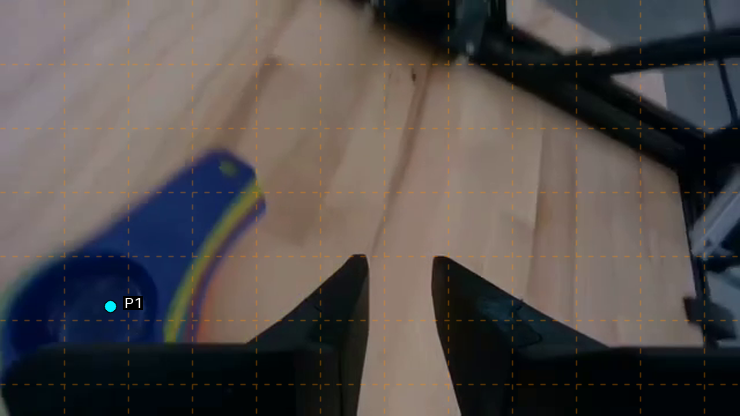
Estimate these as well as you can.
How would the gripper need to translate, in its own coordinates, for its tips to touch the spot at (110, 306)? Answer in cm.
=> left by 12.6 centimetres; down by 4.0 centimetres; forward by 4.3 centimetres
